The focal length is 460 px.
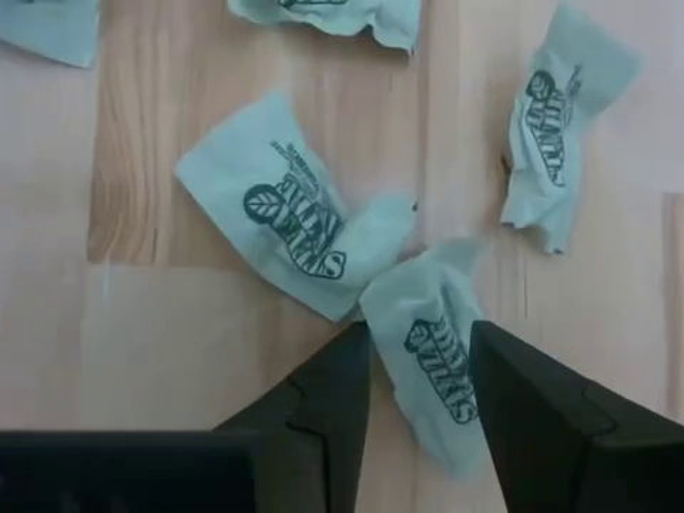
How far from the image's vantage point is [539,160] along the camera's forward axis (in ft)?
0.39

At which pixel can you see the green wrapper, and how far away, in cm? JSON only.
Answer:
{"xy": [422, 321], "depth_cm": 11.2}

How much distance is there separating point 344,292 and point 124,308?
0.05 meters

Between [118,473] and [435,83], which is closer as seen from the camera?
[118,473]

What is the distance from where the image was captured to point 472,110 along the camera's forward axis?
12.5cm

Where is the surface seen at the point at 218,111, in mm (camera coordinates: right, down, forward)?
(-30, -35, 115)

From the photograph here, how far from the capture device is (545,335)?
0.13m

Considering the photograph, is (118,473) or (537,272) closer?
(118,473)

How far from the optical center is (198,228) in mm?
113

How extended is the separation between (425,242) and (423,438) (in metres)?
0.05

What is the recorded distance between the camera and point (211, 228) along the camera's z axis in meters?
0.11

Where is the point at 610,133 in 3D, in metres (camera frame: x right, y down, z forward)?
(0.080, -0.037, 0.132)

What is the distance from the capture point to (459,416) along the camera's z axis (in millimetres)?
114

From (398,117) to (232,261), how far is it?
5.6 cm

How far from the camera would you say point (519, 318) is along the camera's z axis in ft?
0.41

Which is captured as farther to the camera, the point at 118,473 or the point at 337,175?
the point at 337,175

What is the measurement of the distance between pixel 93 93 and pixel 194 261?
0.147ft

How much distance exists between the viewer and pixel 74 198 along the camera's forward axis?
0.358ft
